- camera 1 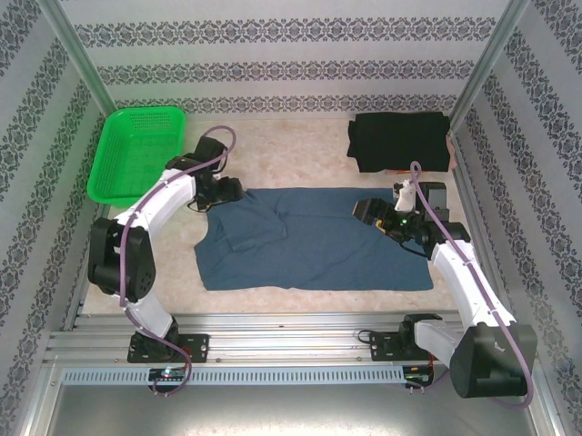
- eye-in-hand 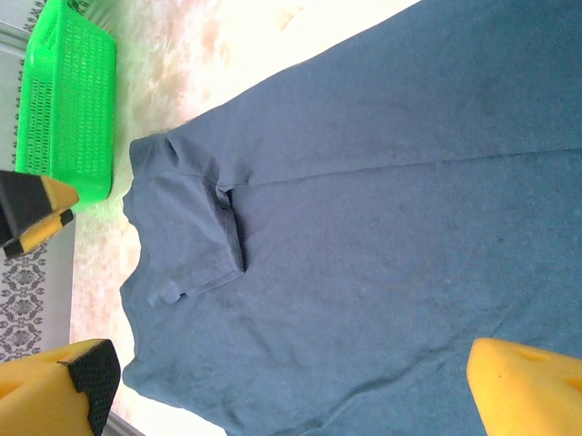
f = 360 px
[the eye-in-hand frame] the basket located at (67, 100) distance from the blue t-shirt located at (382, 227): 53.1 centimeters.
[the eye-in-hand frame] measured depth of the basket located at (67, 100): 53.9 centimeters.
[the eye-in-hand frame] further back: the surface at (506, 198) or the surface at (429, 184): The surface at (429, 184).
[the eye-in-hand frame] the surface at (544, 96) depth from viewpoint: 18.8 centimeters.
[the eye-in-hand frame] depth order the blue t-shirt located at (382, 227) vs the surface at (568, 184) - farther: The blue t-shirt located at (382, 227).
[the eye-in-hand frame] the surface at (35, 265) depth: 72.4 centimeters.
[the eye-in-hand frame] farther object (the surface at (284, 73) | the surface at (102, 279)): The surface at (102, 279).
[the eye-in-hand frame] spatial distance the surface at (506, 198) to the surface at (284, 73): 21.9 centimeters.
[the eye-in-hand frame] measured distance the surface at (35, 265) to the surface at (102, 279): 23.3 centimeters.
